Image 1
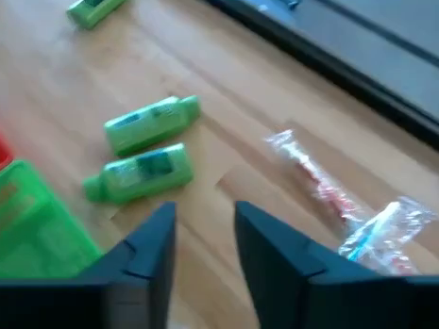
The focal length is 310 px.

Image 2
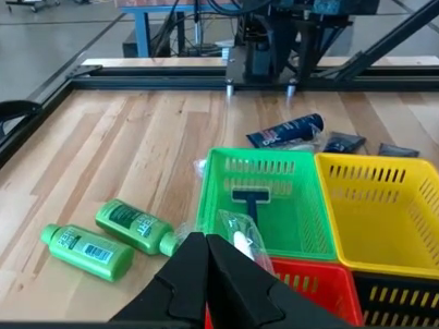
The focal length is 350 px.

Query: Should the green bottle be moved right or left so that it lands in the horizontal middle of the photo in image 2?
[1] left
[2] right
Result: [2]
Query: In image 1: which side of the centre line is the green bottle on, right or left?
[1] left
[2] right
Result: [1]
